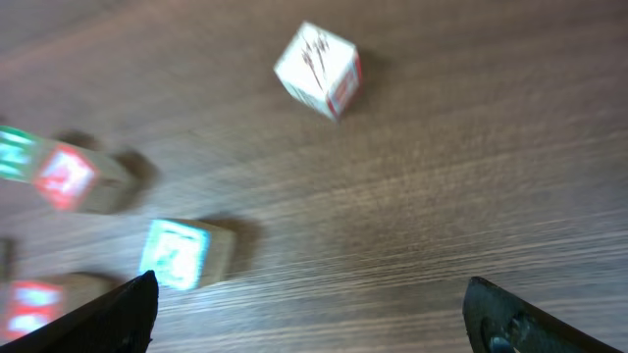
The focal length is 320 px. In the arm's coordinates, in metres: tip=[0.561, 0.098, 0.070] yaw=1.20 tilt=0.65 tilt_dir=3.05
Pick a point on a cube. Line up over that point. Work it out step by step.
Cube: at (188, 249)
Spot straight below the gripper: (340, 269)
Error right in the image ≈ -0.070 m
Error up in the image ≈ 0.009 m
Image right, in the arm's axes = (cos(yaw), sin(yaw)) = (cos(1.20), sin(1.20)) = (0.362, 0.932)
Image up, in the arm's axes = (-sin(yaw), cos(yaw)) = (-0.932, 0.362)
Move = error right × image right + error up × image up = -0.070 × (0.362, 0.932) + 0.009 × (-0.932, 0.362) = (-0.034, -0.062) m
Goal = tip + move = (0.561, 0.098) + (-0.034, -0.062) = (0.527, 0.036) m
Length of the move = √((-0.034)² + (-0.062)²) = 0.071 m
Lined up before moving (within 0.02 m)? 0.071 ≥ 0.02, so no
